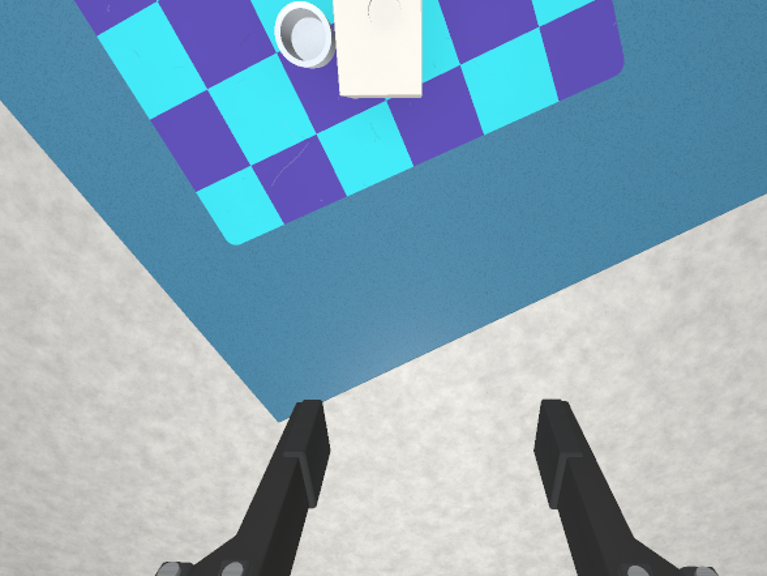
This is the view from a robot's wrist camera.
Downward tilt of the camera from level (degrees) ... 67
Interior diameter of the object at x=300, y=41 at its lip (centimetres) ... 2.9
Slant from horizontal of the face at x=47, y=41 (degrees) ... 0
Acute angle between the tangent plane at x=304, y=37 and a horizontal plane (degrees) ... 0
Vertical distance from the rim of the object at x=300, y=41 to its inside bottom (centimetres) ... 2.2
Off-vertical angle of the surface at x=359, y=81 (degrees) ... 90
